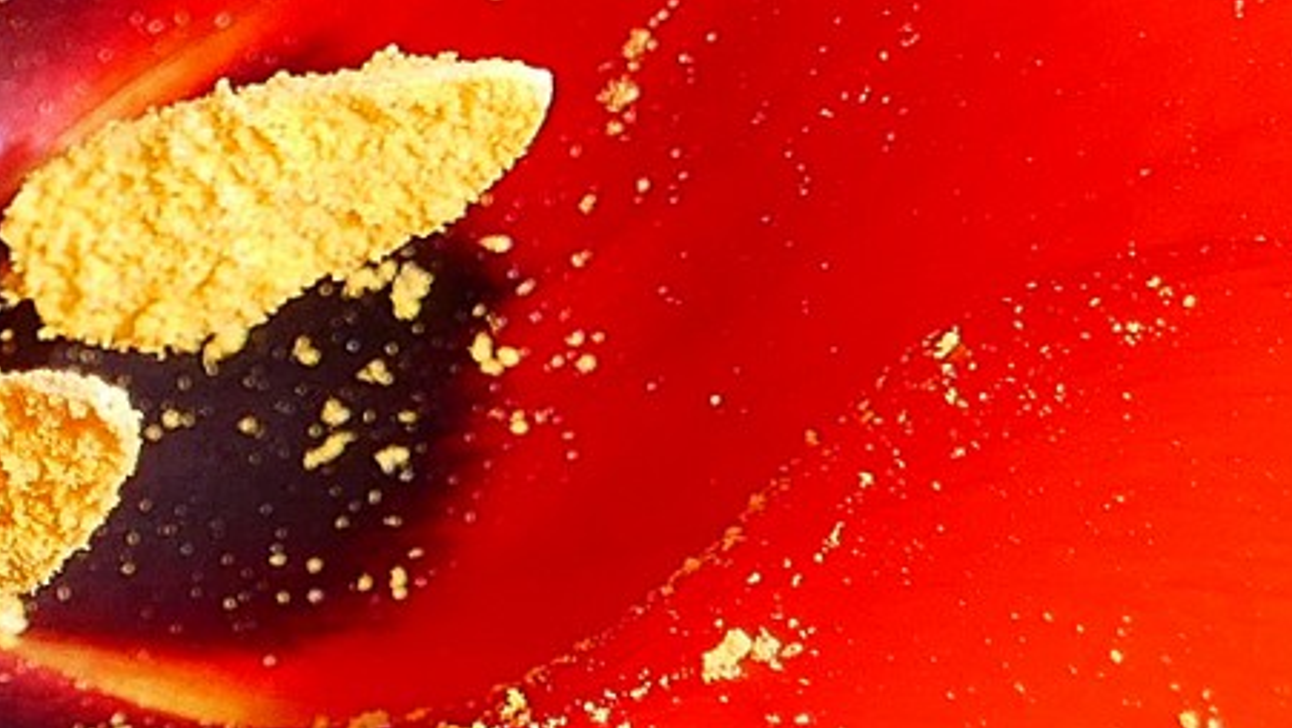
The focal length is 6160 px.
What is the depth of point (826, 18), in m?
0.147
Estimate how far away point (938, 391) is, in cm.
13.8
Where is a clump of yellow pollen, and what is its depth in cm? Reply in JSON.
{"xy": [259, 196], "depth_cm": 15.2}
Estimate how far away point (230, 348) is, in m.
0.155
